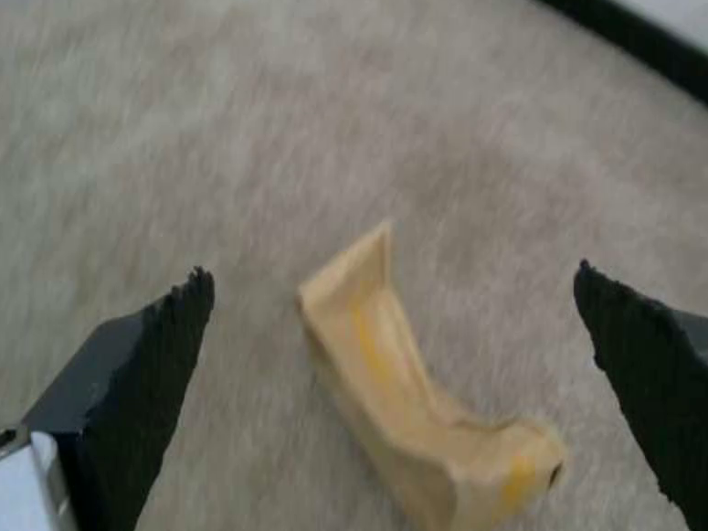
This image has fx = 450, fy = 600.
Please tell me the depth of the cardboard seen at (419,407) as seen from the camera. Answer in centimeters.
Approximately 27.5 centimeters
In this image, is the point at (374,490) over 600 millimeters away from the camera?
No
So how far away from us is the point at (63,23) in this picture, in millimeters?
Approximately 497 millimeters
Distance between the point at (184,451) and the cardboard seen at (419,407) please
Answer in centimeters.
Approximately 15.1 centimeters
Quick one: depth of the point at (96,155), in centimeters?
Approximately 40.3 centimeters
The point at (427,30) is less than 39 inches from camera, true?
Yes
